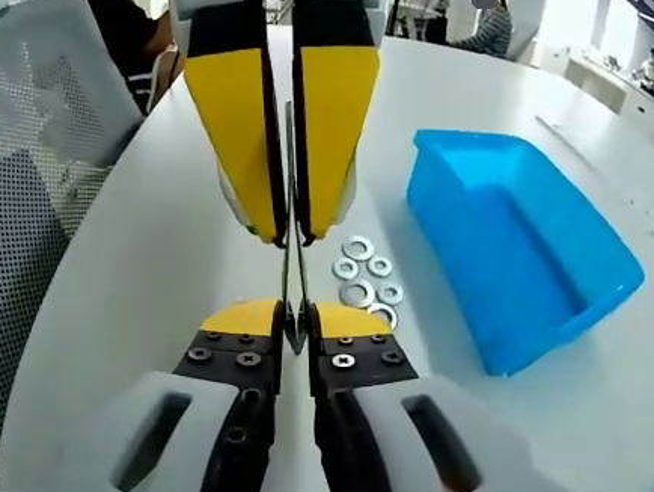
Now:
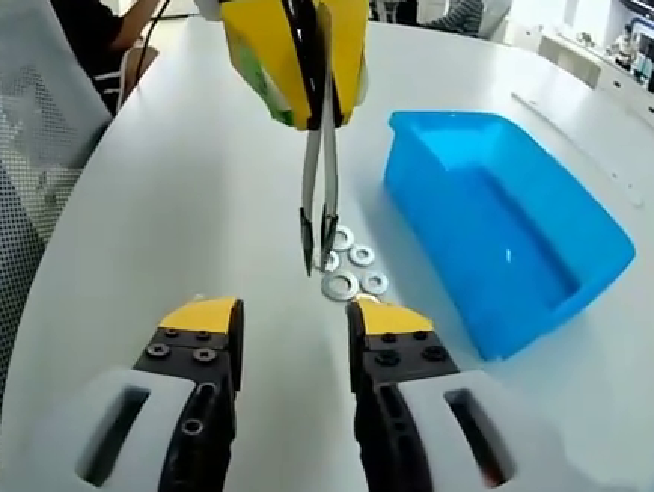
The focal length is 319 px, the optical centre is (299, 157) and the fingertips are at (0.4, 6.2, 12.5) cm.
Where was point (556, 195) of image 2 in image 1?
[572, 219]
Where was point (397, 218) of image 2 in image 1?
[416, 232]
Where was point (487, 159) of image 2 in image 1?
[508, 180]
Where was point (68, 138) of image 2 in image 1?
[98, 134]
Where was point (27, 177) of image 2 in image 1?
[54, 169]
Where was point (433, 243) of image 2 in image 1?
[449, 259]
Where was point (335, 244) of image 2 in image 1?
[353, 254]
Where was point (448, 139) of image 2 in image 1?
[470, 159]
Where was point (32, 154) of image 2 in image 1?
[61, 148]
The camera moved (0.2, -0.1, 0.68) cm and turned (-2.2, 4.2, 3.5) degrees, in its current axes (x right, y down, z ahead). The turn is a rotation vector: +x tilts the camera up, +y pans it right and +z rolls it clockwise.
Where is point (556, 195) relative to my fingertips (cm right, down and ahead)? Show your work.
In image 1: (572, 219)
Lens distortion: too large to triangulate
Depth: about 17.4 cm
Right of the camera: about 18.6 cm
Down from the camera: about 2.8 cm
From the fingertips = (right, down, depth) - fingertips = (18.6, 2.8, 17.4) - (0.4, 6.2, 12.5) = (18.2, -3.4, 4.9) cm
Would closing now pinch that exact spot? no
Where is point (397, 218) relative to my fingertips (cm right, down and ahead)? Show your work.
In image 1: (416, 232)
Lens distortion: small
Corrected for the turn = (416, 232) rotated by (2.2, -4.2, -3.5) degrees = (393, 211)
Shift in y = 211 - 218 = -7 px, too small to triangulate
Depth: about 20.0 cm
Right of the camera: about 6.4 cm
Down from the camera: about 4.0 cm
From the fingertips = (right, down, depth) - fingertips = (6.4, 4.0, 20.0) - (0.4, 6.2, 12.5) = (6.0, -2.2, 7.5) cm
Would closing now pinch that exact spot? no
